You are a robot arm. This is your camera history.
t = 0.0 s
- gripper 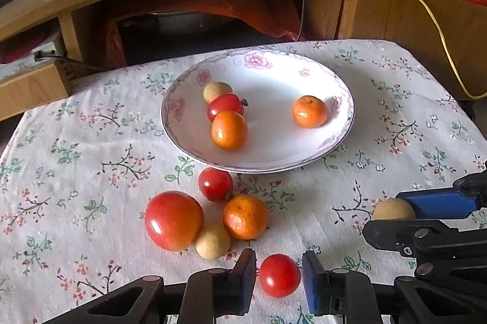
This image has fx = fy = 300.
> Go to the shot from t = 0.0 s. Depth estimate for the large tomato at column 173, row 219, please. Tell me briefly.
Looks like 7.5 inches.
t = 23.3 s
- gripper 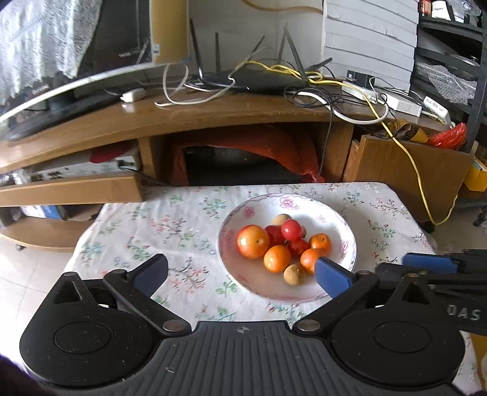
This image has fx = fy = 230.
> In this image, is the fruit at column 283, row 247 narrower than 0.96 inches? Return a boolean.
false
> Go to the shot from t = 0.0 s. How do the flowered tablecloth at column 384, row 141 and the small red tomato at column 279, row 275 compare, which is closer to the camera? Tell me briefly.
The small red tomato.
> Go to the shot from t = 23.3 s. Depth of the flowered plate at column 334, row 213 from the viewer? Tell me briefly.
Roughly 12.4 inches from the viewpoint.
